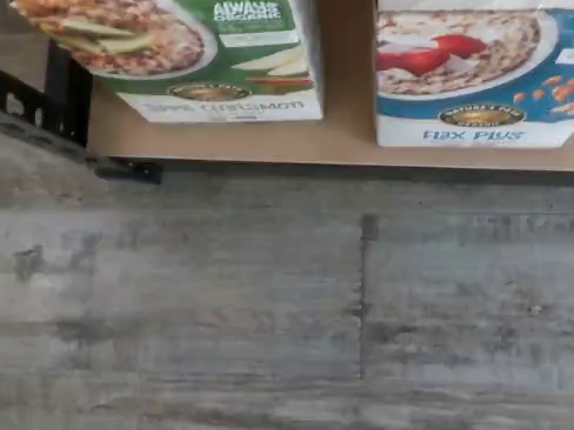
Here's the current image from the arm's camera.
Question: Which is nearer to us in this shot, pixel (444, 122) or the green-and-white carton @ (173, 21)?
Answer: the green-and-white carton @ (173, 21)

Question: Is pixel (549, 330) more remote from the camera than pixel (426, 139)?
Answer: yes

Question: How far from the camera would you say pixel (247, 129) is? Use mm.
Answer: 511 mm

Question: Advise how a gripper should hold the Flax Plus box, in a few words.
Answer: Gently by its sides, without crushing it.

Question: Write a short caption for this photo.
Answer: Two oatmeal boxes on a shelf above a wood-look floor

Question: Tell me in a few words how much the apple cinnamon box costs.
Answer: Can't tell; no price is visible.

